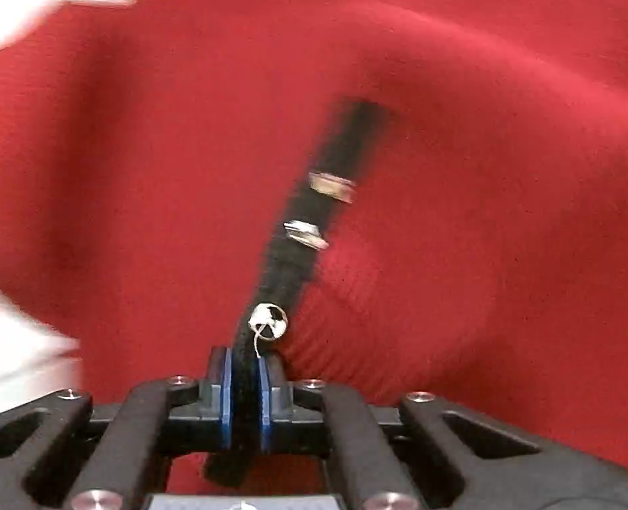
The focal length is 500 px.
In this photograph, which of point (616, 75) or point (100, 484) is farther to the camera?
point (616, 75)

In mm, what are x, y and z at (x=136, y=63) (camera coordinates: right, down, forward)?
(-88, -97, 232)

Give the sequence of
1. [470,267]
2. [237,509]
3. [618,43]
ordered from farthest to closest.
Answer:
[618,43]
[470,267]
[237,509]

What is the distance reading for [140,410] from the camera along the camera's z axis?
0.090 meters

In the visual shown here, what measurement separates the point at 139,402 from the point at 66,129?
0.538 ft

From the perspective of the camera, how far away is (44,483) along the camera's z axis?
0.215ft

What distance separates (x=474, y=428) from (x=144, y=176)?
0.579 feet

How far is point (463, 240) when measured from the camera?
0.597 ft

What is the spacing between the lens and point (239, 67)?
22.8cm

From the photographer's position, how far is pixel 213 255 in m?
0.204

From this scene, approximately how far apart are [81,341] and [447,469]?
0.578ft

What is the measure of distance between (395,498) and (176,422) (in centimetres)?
5.0

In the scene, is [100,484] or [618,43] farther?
[618,43]

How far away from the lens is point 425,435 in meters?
0.087

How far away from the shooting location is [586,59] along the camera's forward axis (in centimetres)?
21.3

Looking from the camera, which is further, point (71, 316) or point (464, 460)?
point (71, 316)

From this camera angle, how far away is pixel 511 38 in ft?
0.716

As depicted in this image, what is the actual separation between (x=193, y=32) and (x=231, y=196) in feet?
0.329

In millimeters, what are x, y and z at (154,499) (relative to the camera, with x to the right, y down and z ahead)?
(-21, 34, 62)

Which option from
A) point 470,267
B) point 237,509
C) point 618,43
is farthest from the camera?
point 618,43

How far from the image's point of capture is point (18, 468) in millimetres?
63

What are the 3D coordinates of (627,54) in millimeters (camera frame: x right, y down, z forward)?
(168, -102, 213)

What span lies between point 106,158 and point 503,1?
21.5 centimetres
